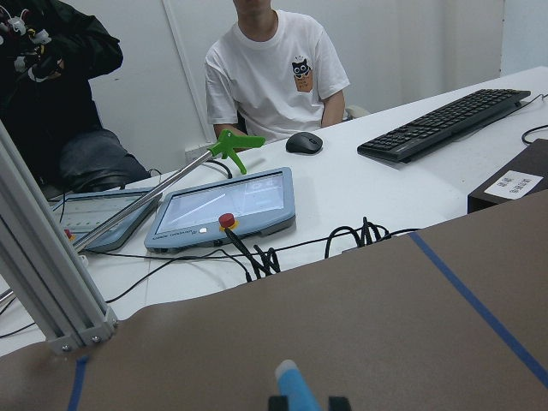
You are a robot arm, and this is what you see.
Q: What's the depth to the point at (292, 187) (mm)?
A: ~812 millimeters
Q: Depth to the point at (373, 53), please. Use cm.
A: ~235 centimeters
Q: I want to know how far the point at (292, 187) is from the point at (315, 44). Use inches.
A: ~34 inches
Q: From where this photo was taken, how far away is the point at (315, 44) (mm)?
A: ~1475 millimeters
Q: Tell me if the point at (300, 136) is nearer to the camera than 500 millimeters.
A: no
